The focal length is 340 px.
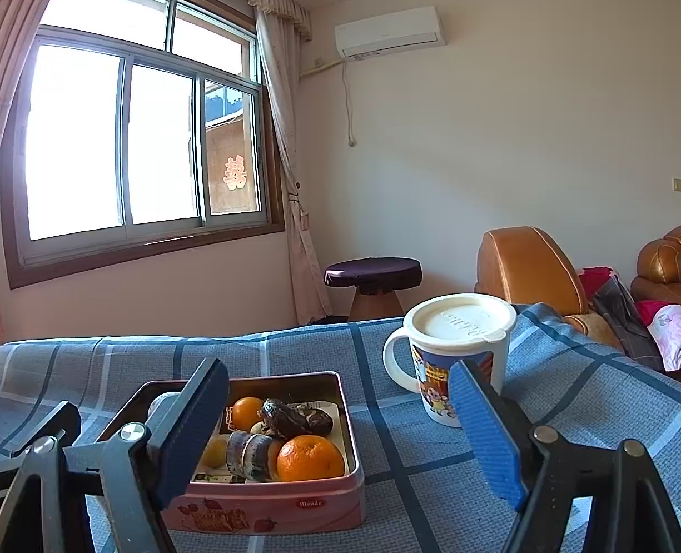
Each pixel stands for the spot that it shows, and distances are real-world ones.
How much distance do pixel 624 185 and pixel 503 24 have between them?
1.453 metres

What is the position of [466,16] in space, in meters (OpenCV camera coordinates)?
(0.947, -1.930, 1.876)

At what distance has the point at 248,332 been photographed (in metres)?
2.049

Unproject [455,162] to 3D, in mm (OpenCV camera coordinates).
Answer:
(800, -787, 2185)

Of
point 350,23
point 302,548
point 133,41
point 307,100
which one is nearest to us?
point 302,548

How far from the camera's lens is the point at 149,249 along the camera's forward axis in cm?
138.8

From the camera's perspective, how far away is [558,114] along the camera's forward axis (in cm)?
181.4

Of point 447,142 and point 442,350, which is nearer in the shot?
point 442,350

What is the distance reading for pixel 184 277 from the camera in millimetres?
1609

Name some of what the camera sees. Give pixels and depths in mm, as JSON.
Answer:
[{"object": "pink tin", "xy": [278, 506], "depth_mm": 168}, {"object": "lidded cartoon mug", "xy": [450, 350], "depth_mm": 246}, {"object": "blue checked desk", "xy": [445, 528], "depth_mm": 166}]

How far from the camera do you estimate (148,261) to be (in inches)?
55.05

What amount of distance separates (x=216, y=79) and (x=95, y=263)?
1369 millimetres

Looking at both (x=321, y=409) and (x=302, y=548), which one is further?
(x=321, y=409)

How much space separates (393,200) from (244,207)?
1052mm

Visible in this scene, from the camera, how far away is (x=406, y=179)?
2345mm

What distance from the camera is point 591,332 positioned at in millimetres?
772

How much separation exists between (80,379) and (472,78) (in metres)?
2.589

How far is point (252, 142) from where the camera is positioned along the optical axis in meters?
2.208
